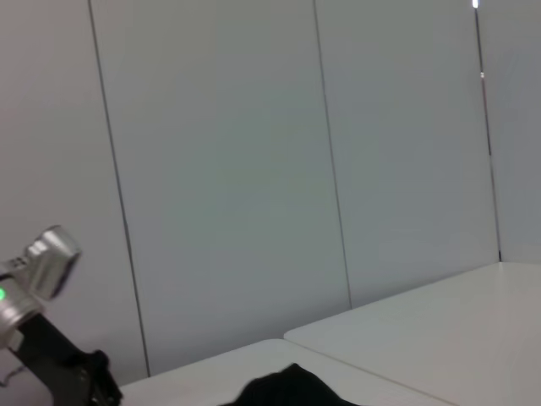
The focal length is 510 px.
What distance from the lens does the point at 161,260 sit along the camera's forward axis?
822 millimetres

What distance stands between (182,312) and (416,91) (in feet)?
2.061

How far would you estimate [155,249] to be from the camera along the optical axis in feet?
2.684

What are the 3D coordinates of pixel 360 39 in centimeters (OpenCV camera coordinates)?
(16.1, -31.3, 97.7)

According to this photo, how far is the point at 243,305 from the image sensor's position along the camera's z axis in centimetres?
89.1

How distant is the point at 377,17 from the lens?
993 millimetres

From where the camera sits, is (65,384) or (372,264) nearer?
(65,384)

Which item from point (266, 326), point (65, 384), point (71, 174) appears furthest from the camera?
point (266, 326)

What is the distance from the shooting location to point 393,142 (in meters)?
1.020

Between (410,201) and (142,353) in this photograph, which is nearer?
(142,353)

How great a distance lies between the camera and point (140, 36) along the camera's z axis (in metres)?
0.800

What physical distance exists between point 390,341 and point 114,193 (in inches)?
18.50

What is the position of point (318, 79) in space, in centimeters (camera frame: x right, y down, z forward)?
(7.8, -22.9, 93.9)

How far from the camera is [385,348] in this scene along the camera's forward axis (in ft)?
2.397

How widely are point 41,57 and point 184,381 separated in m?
0.501

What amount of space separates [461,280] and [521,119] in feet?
1.155

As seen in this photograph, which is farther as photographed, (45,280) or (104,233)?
(104,233)

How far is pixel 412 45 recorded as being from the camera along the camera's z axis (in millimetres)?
1031

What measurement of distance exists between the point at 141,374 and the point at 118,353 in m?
0.050

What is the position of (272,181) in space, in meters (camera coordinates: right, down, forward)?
(-0.005, -0.040, 0.906)

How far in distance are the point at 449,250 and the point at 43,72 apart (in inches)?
33.00

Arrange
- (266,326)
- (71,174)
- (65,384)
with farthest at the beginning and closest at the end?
(266,326)
(71,174)
(65,384)

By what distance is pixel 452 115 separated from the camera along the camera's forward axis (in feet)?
3.562
